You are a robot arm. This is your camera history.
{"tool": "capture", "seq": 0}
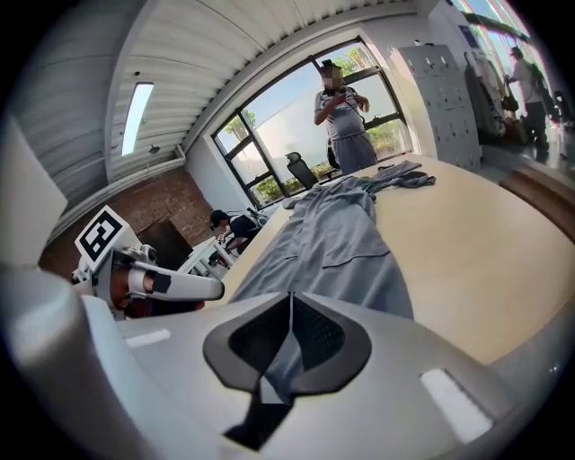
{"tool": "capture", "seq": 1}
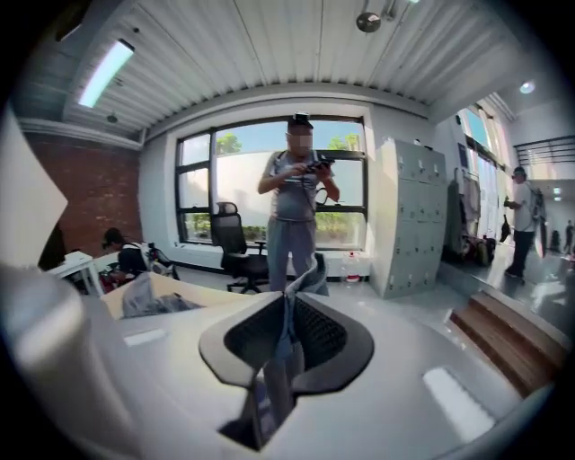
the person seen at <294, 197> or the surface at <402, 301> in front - the person seen at <294, 197>
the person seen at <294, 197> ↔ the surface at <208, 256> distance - 1.91m
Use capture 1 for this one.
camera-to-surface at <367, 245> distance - 1.88m
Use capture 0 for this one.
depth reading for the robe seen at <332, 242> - 0.34m
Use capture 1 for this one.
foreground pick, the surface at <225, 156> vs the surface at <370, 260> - the surface at <370, 260>
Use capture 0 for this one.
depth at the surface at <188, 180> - 2.88m
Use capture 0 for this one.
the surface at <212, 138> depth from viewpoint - 2.53m
